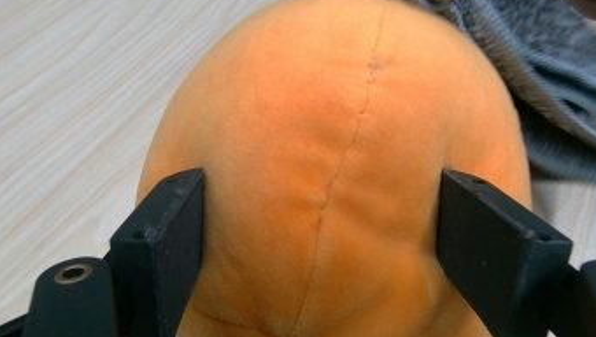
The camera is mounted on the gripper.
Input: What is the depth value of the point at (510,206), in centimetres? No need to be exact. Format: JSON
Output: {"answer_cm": 7}
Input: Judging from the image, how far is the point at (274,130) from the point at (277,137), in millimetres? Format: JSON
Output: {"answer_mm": 2}
